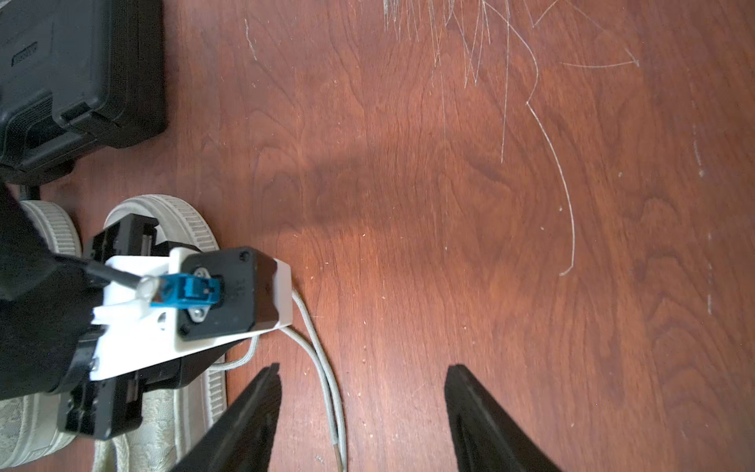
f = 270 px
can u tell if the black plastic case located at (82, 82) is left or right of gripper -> left
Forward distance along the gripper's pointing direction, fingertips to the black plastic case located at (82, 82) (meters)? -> 0.206
